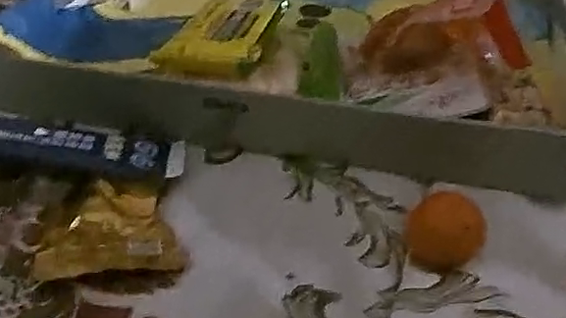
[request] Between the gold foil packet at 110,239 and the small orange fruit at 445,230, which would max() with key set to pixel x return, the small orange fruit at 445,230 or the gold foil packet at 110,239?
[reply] the small orange fruit
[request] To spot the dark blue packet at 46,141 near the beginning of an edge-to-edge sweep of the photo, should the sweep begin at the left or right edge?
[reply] left
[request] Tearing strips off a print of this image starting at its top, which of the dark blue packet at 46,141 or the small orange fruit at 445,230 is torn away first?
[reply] the dark blue packet
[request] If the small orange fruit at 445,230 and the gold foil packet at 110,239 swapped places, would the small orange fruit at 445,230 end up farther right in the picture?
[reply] no
